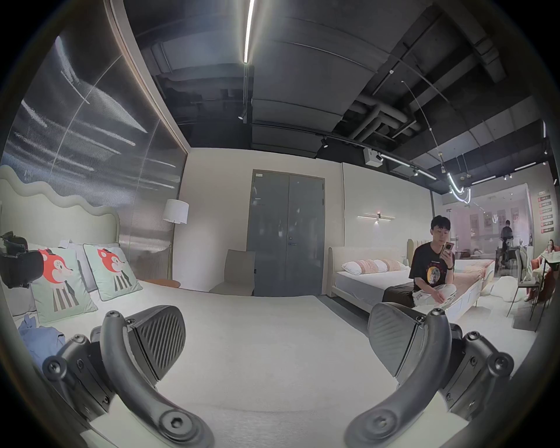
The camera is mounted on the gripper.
does pixel 221,229 sit further than 1 m away from the lens
Answer yes or no.
yes
the depth at pixel 241,126? A rough figure will do.
Estimated at 3.1 m.
Tell me the distance from the camera to pixel 246,253. A rough figure will do.
About 2.0 m.
Estimate the true distance between pixel 174,165 and pixel 246,253. A rough figure will do.
Roughly 2.0 m in a straight line.
What's the camera's distance to pixel 390,171? A rough figure will do.
Pixel 390,171 sits about 3.6 m away.
Depth of pixel 297,121 from the viewer? A rough figure will do.
That's 2.2 m.
